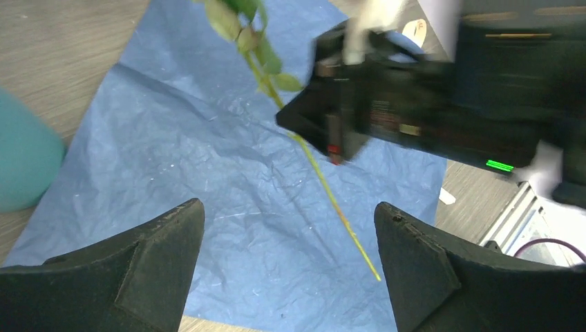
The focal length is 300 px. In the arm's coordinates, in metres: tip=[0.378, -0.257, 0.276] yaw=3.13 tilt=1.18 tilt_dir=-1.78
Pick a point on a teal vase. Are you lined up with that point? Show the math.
Teal vase: pixel (21, 162)
Going straight down, the gripper lands at: (205, 230)
Gap right in the image ≈ -0.159 m
Gap up in the image ≈ 0.042 m
Image right, in the arm's axes = (cos(yaw), sin(yaw)) = (cos(3.13), sin(3.13)) = (-1.000, 0.012)
Image up, in the arm's axes = (-sin(yaw), cos(yaw)) = (-0.012, -1.000)
Move = gap right * image right + gap up * image up = -0.159 * (-1.000, 0.012) + 0.042 * (-0.012, -1.000) = (0.158, -0.044) m
Target = tip + move = (0.378, -0.257) + (0.158, -0.044) = (0.536, -0.301) m
Length of the move = sqrt(0.158^2 + (-0.044)^2) = 0.164 m
Lined up (within 0.02 m)? 0.164 >= 0.02, so no
